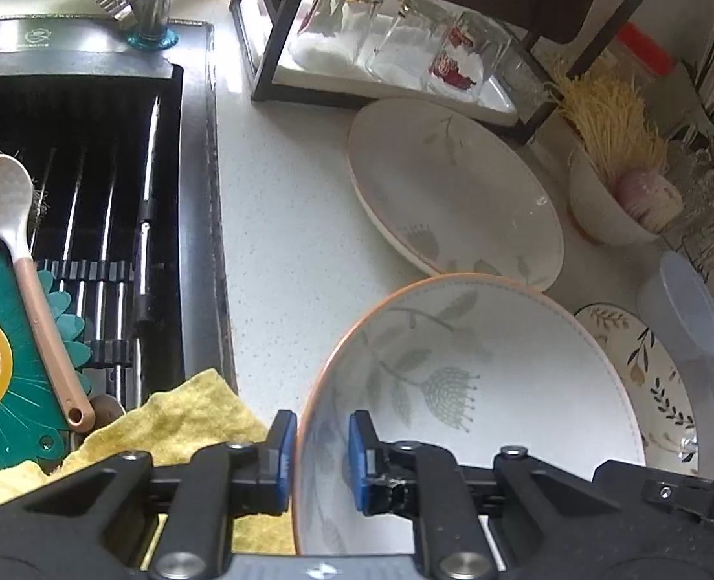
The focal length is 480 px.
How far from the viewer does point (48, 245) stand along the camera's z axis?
12.07 inches

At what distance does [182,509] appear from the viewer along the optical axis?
7.2 cm

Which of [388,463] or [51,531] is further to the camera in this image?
[388,463]

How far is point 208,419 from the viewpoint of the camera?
0.697 ft

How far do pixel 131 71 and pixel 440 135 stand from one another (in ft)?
0.834

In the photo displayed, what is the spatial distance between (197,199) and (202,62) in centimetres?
15.3

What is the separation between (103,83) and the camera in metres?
0.311

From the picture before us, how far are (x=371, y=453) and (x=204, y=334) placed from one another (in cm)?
15.4

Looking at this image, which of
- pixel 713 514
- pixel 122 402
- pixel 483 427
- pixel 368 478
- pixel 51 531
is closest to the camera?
pixel 51 531

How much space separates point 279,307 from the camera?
0.869 ft

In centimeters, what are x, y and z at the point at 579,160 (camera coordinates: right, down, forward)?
(20.2, -11.8, 39.7)

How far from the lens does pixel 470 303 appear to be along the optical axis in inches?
8.23

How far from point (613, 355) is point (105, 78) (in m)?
0.456

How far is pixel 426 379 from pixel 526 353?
0.053 metres

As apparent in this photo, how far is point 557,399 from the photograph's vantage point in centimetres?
21.9

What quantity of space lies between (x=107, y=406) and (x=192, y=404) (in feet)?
0.274

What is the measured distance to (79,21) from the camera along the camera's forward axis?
329 millimetres

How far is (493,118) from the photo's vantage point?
1.474 feet

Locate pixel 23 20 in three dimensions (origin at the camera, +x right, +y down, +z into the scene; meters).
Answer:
(-0.290, -0.247, 0.306)

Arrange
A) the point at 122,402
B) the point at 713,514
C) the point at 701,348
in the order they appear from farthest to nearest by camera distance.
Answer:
1. the point at 701,348
2. the point at 122,402
3. the point at 713,514

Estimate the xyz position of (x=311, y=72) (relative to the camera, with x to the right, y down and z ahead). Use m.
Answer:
(-0.035, -0.181, 0.374)

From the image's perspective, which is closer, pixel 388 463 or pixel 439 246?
pixel 388 463

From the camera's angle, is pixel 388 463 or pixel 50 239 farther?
pixel 50 239
